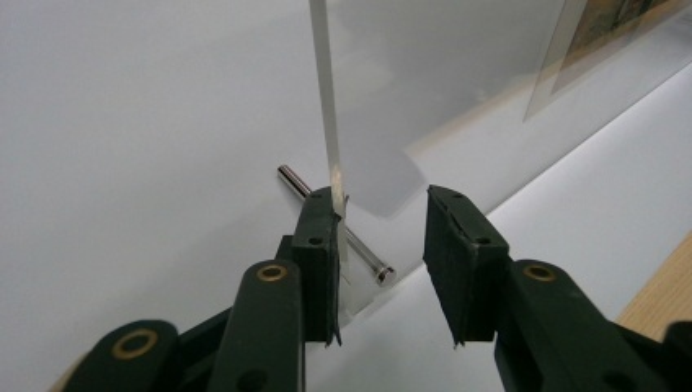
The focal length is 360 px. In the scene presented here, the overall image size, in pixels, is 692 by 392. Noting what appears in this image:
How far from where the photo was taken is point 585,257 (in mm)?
154

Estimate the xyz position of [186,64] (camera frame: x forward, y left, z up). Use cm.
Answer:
(19.1, 8.6, 7.1)

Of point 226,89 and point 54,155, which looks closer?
point 54,155

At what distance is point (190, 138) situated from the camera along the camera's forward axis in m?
0.17

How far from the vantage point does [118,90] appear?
0.580ft

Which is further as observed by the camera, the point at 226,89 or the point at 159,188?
the point at 226,89

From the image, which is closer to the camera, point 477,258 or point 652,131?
point 477,258

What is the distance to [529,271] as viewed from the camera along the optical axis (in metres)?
0.07

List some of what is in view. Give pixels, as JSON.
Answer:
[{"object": "metal pin", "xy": [366, 255]}]

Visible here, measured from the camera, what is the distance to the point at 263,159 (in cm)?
16.3

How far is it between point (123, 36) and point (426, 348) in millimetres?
224

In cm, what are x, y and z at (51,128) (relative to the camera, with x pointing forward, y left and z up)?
(16.1, 13.6, 3.1)

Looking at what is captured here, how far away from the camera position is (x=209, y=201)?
0.15m

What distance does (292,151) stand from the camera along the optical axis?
16.7 centimetres

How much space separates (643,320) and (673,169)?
0.327ft

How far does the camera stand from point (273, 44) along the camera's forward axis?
20.7cm
